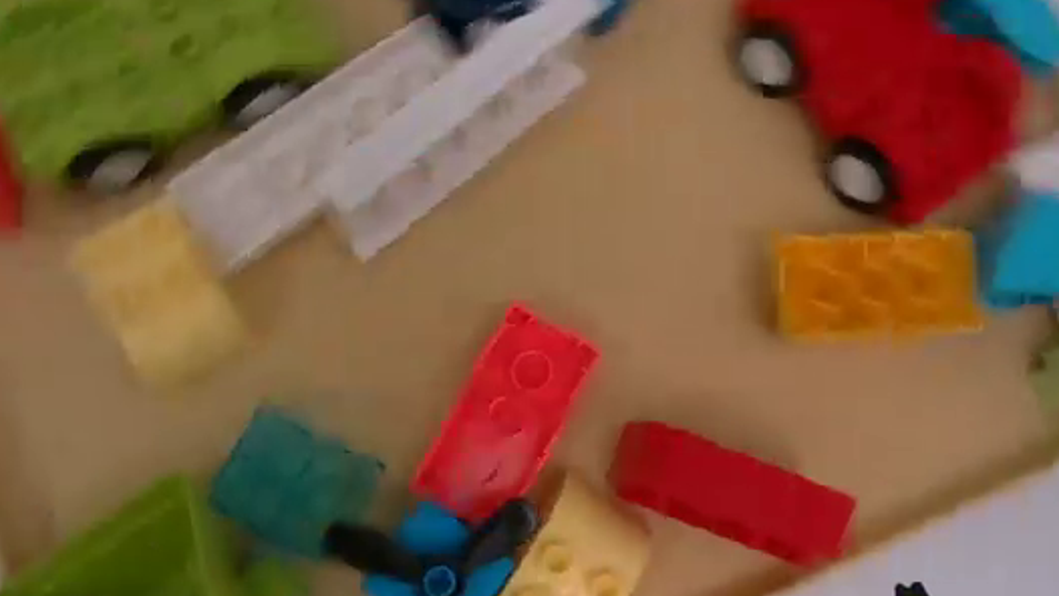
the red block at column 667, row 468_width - 24 mm.
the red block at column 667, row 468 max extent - 69 mm.
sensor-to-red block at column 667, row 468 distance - 224 mm.
